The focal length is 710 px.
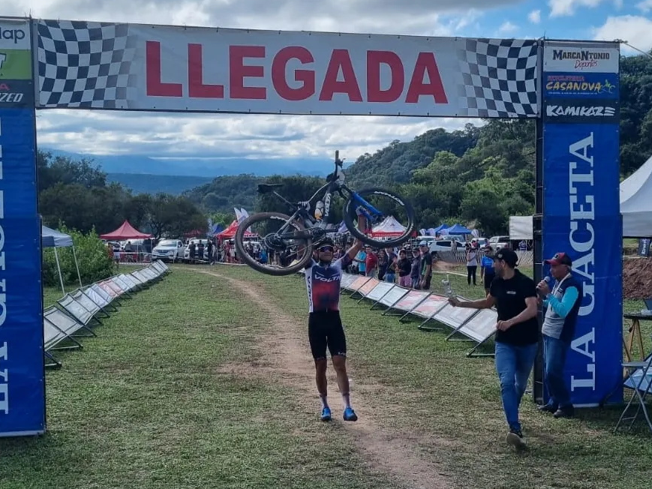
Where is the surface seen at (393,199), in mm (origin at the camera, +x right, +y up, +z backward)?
(779, 515, -8130)

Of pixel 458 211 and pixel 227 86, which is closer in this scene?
pixel 227 86

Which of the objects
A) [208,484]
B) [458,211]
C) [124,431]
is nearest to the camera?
[208,484]

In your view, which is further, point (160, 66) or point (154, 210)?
point (154, 210)

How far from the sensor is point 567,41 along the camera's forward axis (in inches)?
322

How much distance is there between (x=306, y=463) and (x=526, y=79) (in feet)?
16.2

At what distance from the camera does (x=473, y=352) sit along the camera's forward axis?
11.4 m

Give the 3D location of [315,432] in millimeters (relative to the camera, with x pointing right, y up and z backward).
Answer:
(-104, -1864, -7013)

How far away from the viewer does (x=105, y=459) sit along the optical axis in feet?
20.3

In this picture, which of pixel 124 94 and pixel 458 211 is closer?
pixel 124 94

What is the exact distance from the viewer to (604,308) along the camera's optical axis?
819 centimetres

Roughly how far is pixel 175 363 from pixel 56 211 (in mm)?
58306

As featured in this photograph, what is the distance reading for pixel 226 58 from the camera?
7359 millimetres

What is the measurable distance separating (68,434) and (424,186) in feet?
141

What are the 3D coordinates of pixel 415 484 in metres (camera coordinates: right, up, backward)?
(0.71, -1.91, -5.62)

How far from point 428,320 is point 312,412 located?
738 centimetres

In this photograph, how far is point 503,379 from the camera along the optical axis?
22.1 ft

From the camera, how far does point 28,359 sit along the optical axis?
703 cm

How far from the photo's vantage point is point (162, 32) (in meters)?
7.24

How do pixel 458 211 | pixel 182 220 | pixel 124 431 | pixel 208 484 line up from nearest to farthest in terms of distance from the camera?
pixel 208 484 < pixel 124 431 < pixel 458 211 < pixel 182 220

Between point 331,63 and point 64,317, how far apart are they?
24.9 feet

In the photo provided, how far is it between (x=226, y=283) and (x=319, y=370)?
2016 cm

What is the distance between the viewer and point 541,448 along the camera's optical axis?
655 cm
